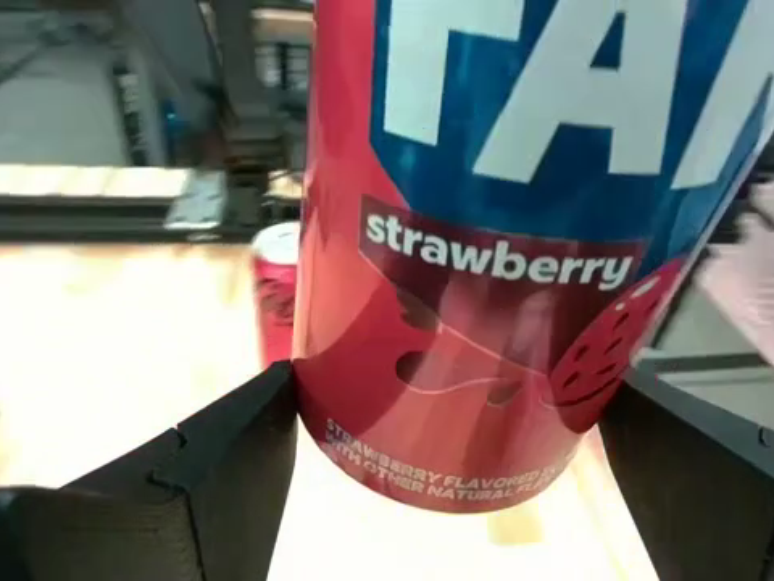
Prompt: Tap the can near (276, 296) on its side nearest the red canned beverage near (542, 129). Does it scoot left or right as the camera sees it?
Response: left

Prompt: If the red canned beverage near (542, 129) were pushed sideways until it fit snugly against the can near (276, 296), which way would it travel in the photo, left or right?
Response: left

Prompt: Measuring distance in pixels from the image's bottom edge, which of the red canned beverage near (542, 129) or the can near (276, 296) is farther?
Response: the red canned beverage

